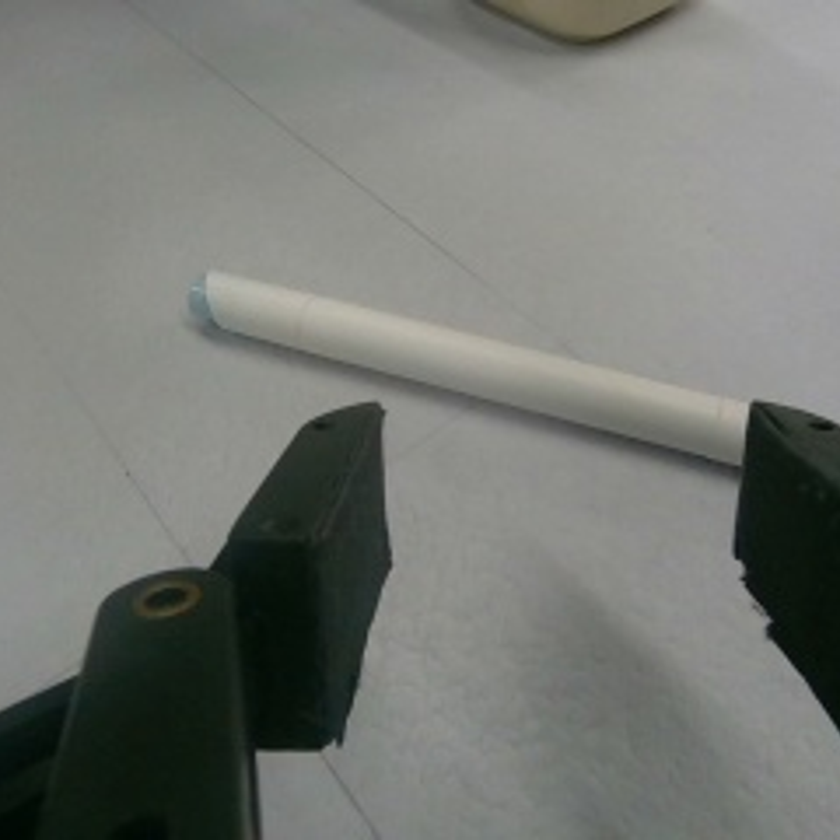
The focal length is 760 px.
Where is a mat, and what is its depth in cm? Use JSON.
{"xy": [474, 362], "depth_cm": 16.2}
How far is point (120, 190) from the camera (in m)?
0.212
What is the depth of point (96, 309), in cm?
18.3
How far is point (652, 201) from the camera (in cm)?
21.3
